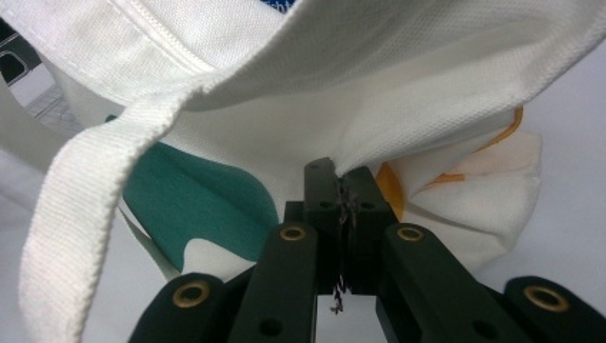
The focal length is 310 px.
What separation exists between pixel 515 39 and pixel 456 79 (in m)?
0.02

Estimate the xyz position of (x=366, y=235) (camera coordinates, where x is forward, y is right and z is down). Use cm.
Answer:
(7.7, 1.6, 1.6)

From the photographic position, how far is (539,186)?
7.61 inches

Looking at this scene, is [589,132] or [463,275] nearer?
[463,275]

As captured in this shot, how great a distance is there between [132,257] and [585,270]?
0.29 metres

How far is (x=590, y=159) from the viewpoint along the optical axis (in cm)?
19.7

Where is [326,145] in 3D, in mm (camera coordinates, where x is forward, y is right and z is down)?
(126, 10, -10)

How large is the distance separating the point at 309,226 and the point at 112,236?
0.25 metres

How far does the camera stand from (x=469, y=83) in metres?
0.09

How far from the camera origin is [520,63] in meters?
0.08

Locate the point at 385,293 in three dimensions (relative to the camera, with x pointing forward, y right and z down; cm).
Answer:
(7.3, 1.9, 2.9)

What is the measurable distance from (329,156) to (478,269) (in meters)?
0.12

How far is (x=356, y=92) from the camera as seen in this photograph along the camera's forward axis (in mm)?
110

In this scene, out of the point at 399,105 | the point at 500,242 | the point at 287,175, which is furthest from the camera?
the point at 500,242

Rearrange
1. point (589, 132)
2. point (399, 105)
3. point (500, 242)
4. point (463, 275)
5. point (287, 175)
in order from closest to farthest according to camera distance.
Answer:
point (463, 275) → point (399, 105) → point (287, 175) → point (500, 242) → point (589, 132)

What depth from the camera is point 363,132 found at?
109 millimetres

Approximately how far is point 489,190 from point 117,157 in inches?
7.93

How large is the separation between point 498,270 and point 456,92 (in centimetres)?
13.1

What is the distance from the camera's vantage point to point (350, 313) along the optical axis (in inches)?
7.08

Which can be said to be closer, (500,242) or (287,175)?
(287,175)

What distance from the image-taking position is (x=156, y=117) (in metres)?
0.08

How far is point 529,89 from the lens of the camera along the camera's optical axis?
0.270ft
